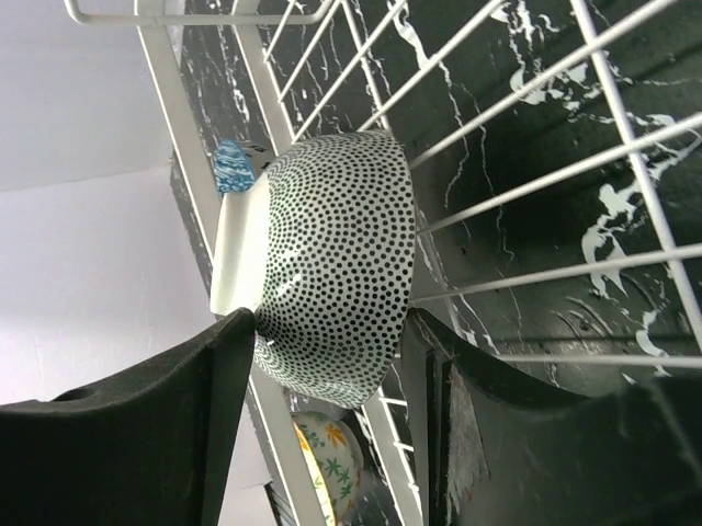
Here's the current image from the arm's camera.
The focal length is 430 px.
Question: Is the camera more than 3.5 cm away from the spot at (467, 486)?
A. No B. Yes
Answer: B.

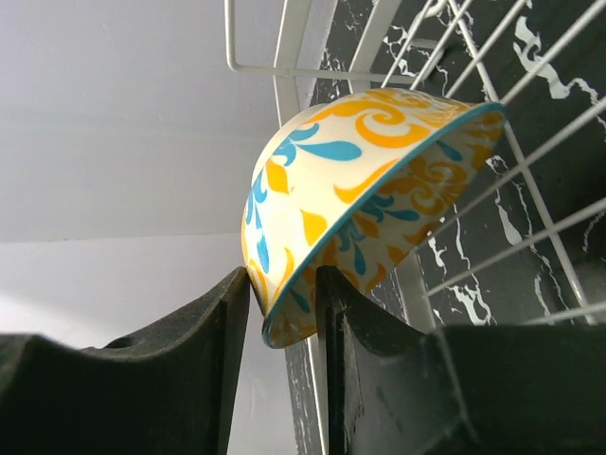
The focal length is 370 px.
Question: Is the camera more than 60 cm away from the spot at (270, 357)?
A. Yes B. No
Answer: A.

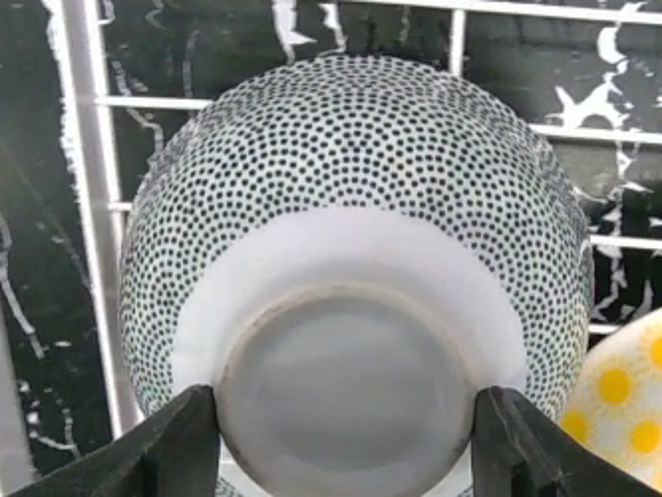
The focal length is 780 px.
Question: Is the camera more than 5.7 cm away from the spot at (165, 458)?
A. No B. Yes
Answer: B.

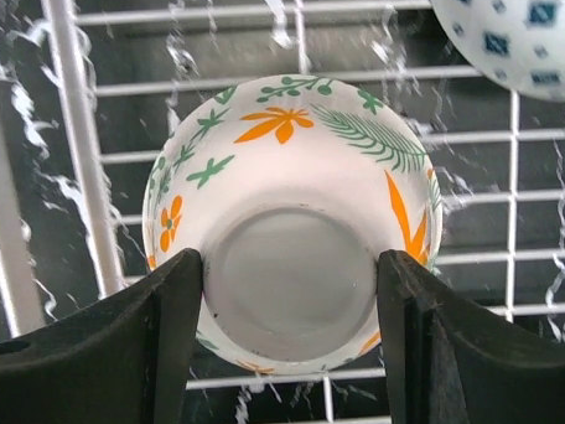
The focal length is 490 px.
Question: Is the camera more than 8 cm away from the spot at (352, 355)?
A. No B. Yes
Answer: B.

